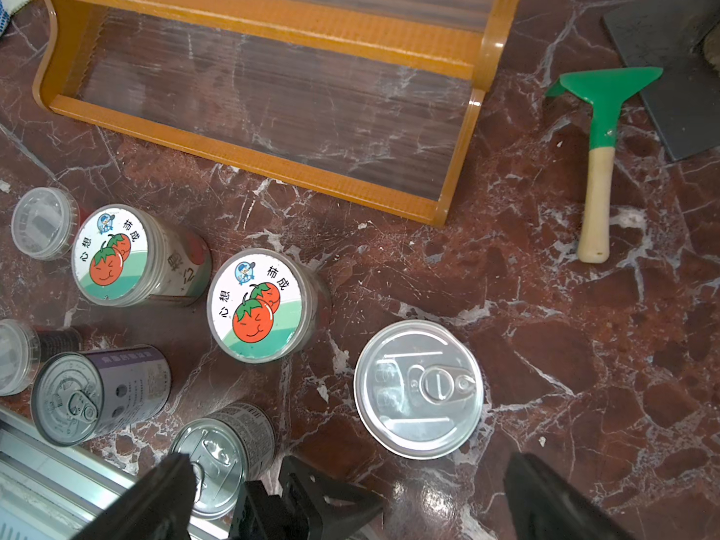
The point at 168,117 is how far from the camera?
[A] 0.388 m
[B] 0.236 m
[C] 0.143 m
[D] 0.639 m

[A] 0.388 m

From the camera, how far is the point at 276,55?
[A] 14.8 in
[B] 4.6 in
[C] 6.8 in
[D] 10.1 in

[A] 14.8 in

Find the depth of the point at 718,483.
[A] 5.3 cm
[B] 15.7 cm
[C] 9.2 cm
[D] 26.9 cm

[D] 26.9 cm

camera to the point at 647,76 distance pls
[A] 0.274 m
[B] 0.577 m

[A] 0.274 m

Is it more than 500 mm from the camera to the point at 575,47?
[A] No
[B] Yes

[A] No

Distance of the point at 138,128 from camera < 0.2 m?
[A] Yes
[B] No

[B] No

